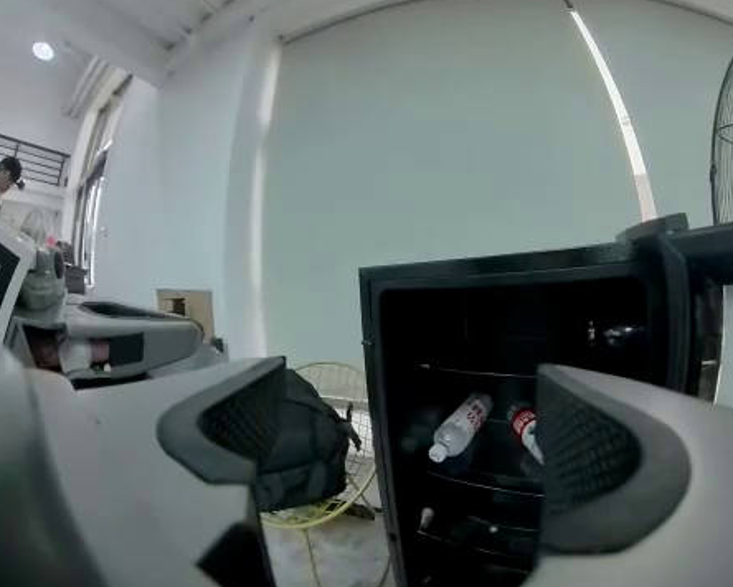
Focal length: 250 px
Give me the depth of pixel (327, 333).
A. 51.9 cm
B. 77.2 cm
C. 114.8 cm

C. 114.8 cm

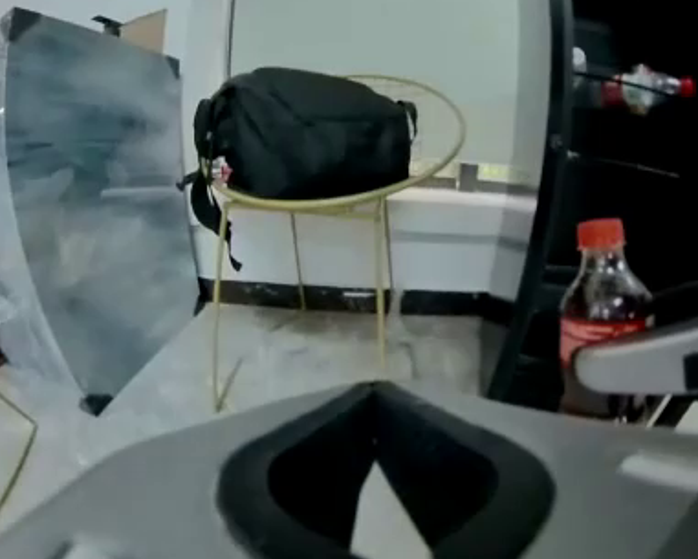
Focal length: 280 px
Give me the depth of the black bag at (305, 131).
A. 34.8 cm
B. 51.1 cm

A. 34.8 cm

